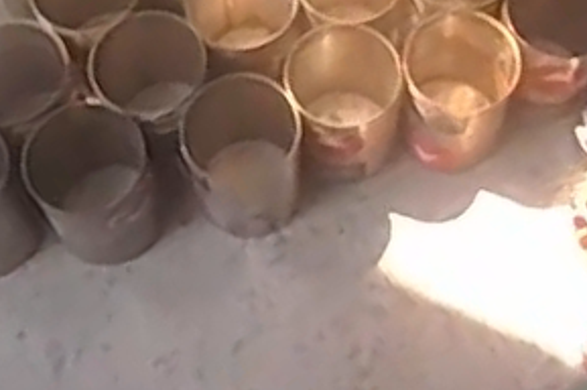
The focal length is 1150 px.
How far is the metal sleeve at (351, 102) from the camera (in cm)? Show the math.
Edge pixels: (344, 25), (344, 180)
True size ~ 13.2 cm
Apparent size = 180 - 25 = 155 px
Depth = focal length * true size / apparent size = 1150 * 13.2 / 155 = 97.9 cm
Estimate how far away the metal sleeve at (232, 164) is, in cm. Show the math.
Edge pixels: (240, 72), (240, 237)
True size ~ 13.7 cm
Apparent size = 237 - 72 = 165 px
Depth = focal length * true size / apparent size = 1150 * 13.7 / 165 = 95.5 cm
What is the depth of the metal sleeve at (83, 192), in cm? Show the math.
Edge pixels: (91, 103), (91, 264)
True size ~ 13.1 cm
Apparent size = 264 - 103 = 161 px
Depth = focal length * true size / apparent size = 1150 * 13.1 / 161 = 93.6 cm
